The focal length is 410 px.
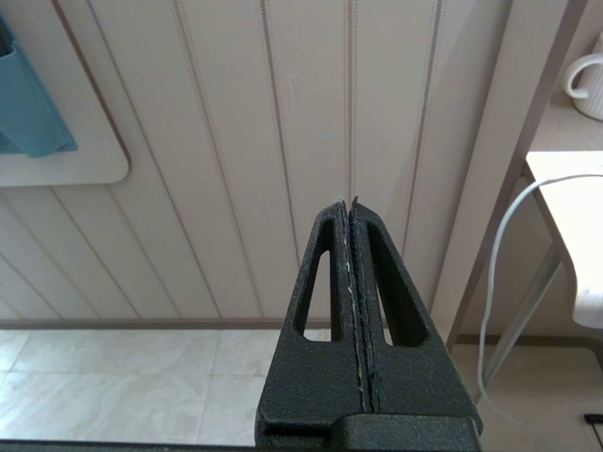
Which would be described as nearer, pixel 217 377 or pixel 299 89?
pixel 299 89

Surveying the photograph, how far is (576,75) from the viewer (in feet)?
1.73

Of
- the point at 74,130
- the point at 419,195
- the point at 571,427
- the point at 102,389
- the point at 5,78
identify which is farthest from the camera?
the point at 102,389

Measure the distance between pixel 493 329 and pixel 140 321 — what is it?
942 millimetres

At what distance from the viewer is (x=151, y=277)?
100.1 cm

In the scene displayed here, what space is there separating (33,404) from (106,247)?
49.7cm

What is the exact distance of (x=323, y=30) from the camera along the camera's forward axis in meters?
0.57

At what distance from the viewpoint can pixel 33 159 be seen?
73.8 centimetres

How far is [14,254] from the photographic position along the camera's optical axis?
37.75 inches

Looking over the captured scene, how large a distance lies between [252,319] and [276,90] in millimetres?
672

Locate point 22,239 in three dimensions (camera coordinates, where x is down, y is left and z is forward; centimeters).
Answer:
(3.0, 61.7, 91.7)

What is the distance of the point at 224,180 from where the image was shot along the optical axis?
778mm

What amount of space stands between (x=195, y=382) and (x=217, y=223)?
1.460 feet

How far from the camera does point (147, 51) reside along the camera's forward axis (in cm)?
60.8

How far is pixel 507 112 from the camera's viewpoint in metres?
0.51

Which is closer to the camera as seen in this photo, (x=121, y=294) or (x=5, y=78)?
(x=5, y=78)

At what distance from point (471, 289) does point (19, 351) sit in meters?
1.20

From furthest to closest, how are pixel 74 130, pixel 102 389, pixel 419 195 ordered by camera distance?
pixel 102 389, pixel 419 195, pixel 74 130

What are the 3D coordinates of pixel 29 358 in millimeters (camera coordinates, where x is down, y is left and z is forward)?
(366, 745, 1133)

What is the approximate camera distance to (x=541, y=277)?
0.46 metres

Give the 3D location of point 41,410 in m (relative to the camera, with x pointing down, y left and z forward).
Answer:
(0.466, 0.654, 1.037)

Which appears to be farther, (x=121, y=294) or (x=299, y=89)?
(x=121, y=294)

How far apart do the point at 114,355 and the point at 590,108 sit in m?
1.17
